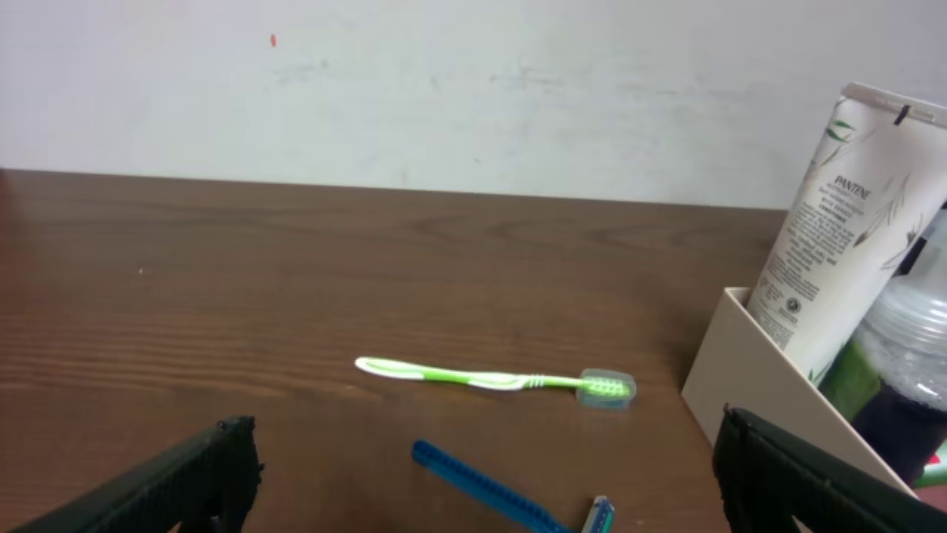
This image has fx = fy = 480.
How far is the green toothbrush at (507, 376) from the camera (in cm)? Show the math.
Physical size ≈ 19.3 cm
Edge pixels: (359, 358), (635, 392)
Size in the image = sqrt((635 - 359)^2 + (392 - 358)^2) = 278 px
Distance from the camera = focal length * physical size / size in the image = 480 * 19.3 / 278 = 33.3 cm
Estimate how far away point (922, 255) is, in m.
0.22
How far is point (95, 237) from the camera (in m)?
0.47
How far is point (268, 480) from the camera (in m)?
0.27
